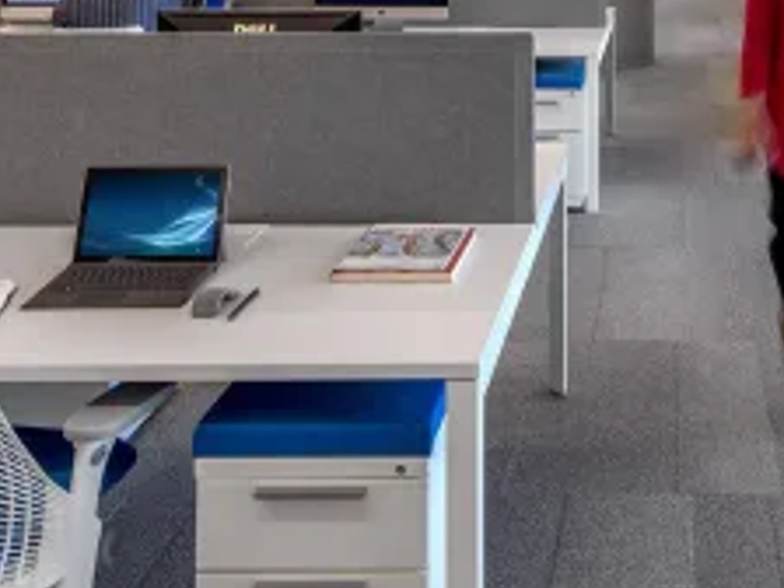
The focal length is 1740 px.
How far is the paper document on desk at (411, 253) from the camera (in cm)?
293.0
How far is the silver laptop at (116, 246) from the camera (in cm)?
296.4
